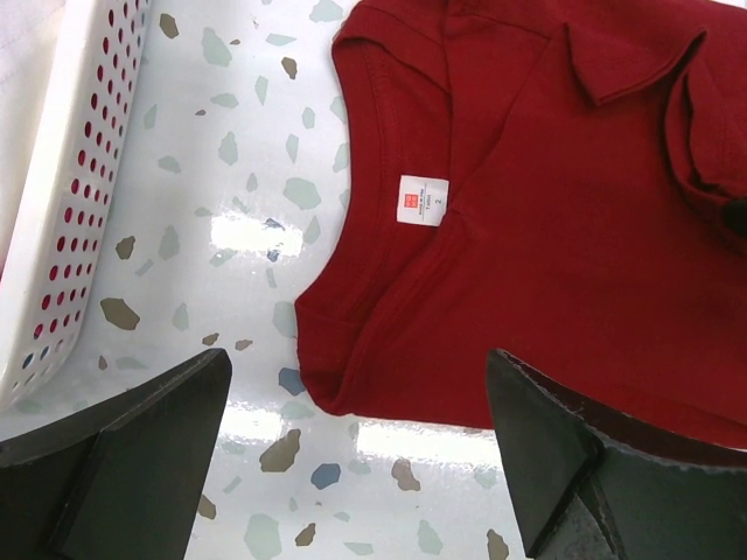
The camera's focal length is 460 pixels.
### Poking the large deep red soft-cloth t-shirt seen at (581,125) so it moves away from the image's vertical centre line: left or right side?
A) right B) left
B) left

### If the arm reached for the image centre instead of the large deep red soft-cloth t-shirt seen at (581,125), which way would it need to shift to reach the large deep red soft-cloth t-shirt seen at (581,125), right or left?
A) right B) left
A) right

